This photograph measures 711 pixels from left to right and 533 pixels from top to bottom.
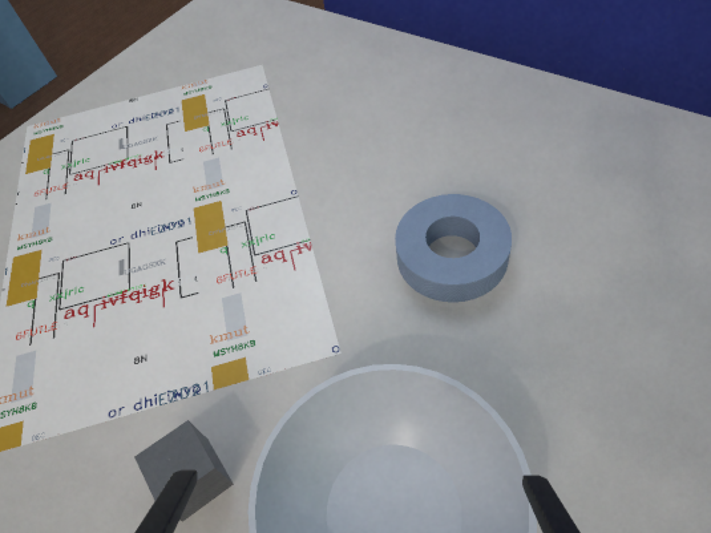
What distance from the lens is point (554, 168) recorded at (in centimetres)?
37.6

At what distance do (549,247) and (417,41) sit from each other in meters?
0.24

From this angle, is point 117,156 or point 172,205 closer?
point 172,205

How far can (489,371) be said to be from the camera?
296 mm

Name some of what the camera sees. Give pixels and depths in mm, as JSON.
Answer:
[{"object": "block", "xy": [185, 456], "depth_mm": 258}, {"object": "bowl", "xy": [391, 492], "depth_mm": 262}]

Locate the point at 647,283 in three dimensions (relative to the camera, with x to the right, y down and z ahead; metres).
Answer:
(0.168, 0.010, 0.316)

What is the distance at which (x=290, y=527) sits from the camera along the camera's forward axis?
0.24 m

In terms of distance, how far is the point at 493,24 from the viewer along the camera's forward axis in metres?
0.63

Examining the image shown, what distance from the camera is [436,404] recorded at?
26.5 centimetres

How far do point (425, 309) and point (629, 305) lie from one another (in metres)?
0.11

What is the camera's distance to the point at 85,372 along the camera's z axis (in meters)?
0.33

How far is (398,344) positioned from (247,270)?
11.2 cm

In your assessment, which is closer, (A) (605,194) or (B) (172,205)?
(A) (605,194)

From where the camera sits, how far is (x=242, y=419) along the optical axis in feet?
0.97

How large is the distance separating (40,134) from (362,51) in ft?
0.93

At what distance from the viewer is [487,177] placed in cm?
37.9

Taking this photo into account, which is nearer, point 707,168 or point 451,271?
point 451,271

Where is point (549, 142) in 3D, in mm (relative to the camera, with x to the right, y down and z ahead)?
(137, -87, 391)
